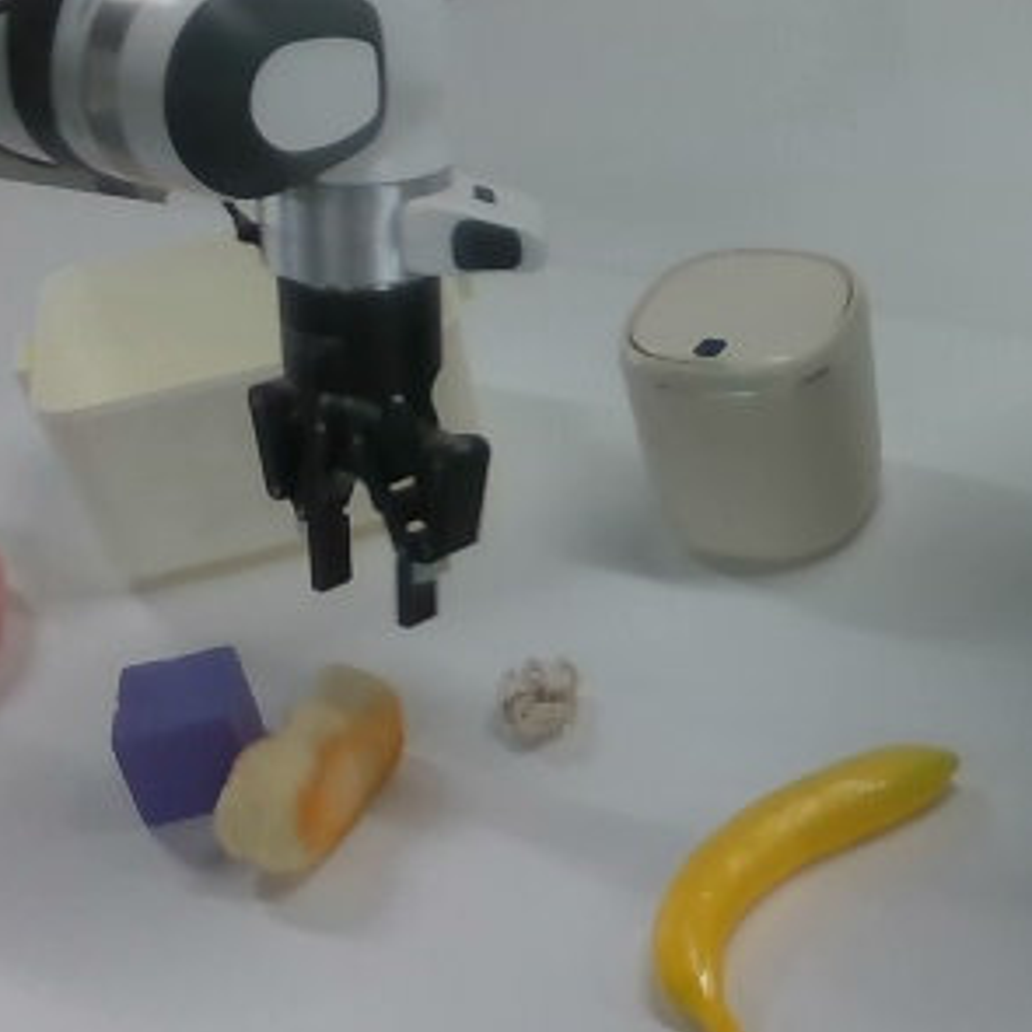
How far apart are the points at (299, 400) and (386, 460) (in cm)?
6.2
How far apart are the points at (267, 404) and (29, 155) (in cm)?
18.2
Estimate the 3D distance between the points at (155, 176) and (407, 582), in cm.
24.7
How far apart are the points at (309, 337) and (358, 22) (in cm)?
15.9
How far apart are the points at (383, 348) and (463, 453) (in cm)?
6.0
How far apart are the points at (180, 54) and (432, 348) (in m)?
0.21
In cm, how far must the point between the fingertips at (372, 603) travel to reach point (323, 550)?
3.6
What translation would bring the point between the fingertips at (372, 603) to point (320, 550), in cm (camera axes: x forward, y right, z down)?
0.0, -2.6, -2.6
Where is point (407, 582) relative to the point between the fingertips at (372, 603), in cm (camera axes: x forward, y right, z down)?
-3.4, 2.4, -1.3
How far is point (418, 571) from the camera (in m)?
1.01
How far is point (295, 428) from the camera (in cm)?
105.2
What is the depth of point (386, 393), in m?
0.98
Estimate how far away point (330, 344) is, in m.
0.96
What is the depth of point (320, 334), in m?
0.96
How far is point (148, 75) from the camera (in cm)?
82.8
